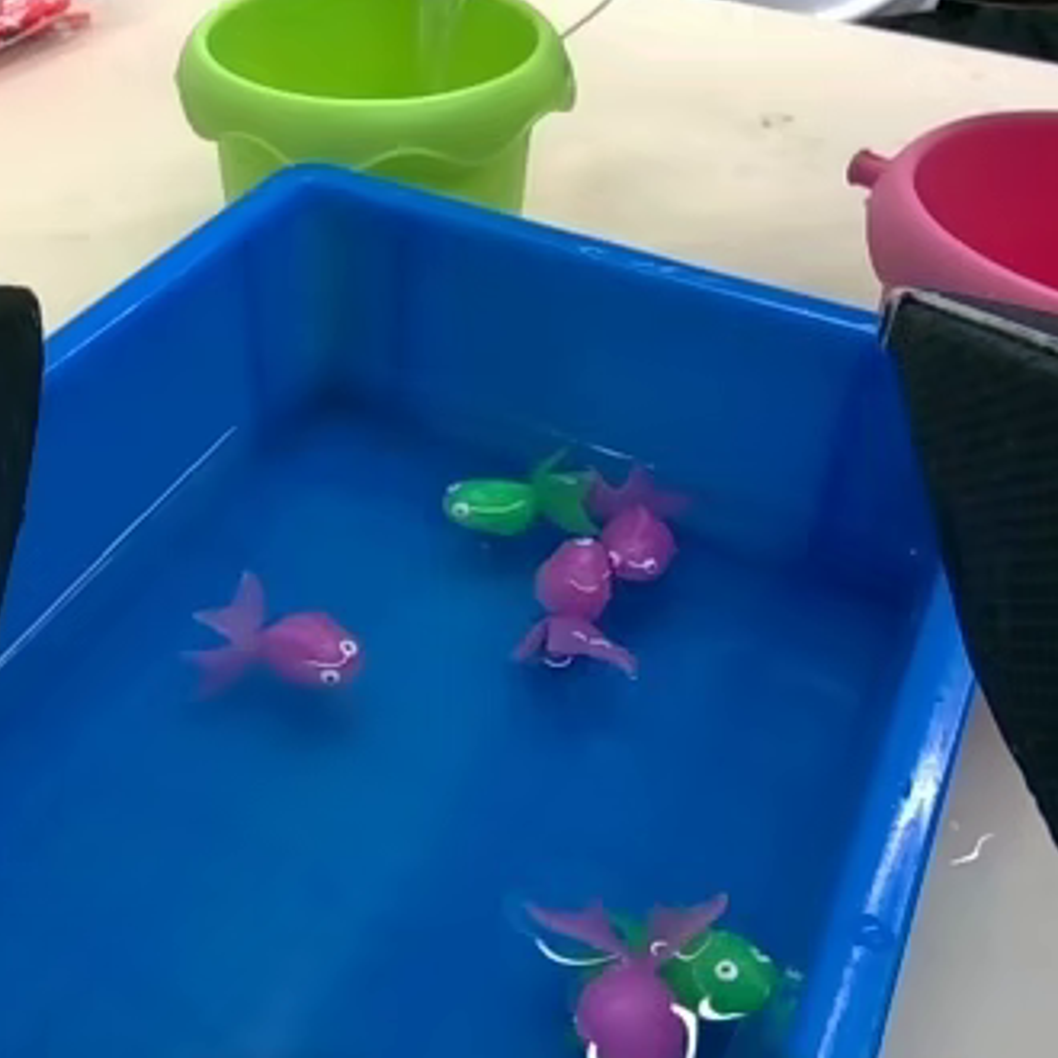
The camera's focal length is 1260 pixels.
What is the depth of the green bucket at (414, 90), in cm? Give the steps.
Real size ≈ 11.4 cm
Opposite edges: (177, 83), (575, 96)
Size in pixels = √((575 − 177)² + (96 − 83)²) = 398 px
Depth = focal length × real size / size in pixels = 1260 × 11.4 / 398 = 36.1 cm
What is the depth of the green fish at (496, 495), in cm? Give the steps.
Real size ≈ 3.5 cm
Opposite edges: (447, 495), (588, 495)
Size in pixels = 588 − 447 = 141 px
Depth = focal length × real size / size in pixels = 1260 × 3.5 / 141 = 31.3 cm
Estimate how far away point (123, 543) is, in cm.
29.1
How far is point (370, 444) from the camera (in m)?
0.347
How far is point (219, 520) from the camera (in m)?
0.315
